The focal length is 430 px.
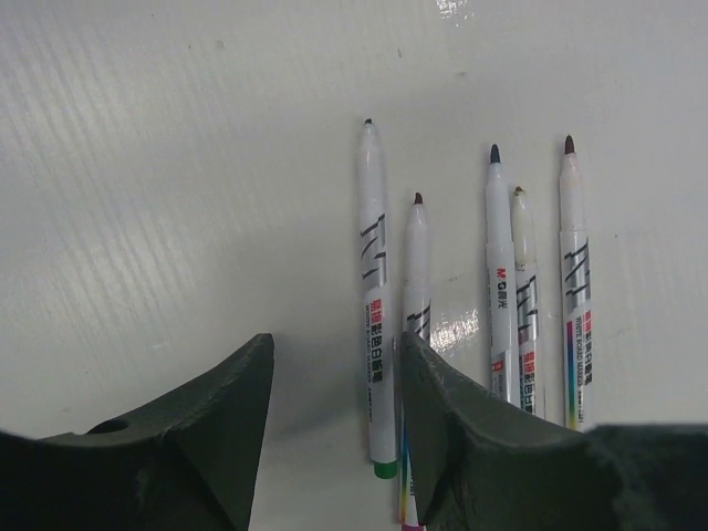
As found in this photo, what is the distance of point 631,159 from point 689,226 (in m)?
0.042

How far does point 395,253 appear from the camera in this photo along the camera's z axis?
15.8 centimetres

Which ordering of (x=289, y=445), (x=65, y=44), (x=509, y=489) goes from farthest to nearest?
(x=289, y=445) → (x=65, y=44) → (x=509, y=489)

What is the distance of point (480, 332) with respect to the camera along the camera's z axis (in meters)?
0.167

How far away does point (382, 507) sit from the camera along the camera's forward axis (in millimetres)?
168

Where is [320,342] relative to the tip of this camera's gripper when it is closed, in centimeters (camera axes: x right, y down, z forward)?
(-0.6, 0.1, 0.7)

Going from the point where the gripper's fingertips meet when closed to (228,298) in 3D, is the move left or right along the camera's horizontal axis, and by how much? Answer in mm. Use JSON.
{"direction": "left", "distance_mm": 37}

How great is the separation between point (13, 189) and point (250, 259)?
7.4 cm

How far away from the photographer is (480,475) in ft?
0.189

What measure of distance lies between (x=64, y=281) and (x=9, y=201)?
0.029 m

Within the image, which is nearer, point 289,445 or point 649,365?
point 289,445

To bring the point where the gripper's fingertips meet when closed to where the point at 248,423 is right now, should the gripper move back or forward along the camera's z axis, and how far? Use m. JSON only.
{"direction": "back", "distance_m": 0.038}

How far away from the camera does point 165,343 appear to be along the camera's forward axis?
14.5cm

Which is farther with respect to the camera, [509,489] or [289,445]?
[289,445]

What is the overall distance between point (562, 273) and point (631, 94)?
0.076 m

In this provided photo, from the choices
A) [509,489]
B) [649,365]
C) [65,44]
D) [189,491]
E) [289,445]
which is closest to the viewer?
[509,489]

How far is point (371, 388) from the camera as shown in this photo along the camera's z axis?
15.7 centimetres

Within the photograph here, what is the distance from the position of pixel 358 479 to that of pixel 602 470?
0.145m

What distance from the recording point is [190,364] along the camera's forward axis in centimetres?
14.7

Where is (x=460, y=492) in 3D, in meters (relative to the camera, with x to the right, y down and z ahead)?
(0.016, 0.035, 0.067)

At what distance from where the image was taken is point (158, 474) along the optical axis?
6.0 centimetres

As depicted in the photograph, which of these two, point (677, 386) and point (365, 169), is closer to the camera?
point (365, 169)

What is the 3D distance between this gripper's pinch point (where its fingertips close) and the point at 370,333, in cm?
1.4

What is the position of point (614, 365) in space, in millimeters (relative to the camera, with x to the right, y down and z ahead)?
(109, 41, 182)

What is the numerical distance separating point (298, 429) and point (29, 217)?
0.113 m

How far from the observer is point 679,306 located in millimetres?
185

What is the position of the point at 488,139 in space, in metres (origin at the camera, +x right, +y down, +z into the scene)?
(0.048, -0.048, 0.159)
